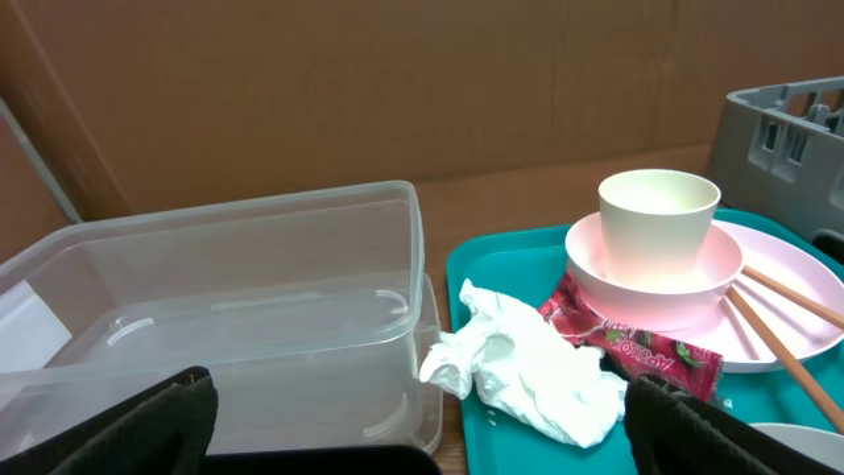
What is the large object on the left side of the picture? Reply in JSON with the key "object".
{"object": "clear plastic bin"}
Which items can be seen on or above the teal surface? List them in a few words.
Tissue, red wrapper, cup, bowl, plate, sticks
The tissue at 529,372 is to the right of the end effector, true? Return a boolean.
true
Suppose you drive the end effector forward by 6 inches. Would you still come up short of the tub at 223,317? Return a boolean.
true
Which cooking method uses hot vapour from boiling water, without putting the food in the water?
Steaming
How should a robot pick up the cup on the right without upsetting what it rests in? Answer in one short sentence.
Grip the cup gently by its sides and lift it straight up.
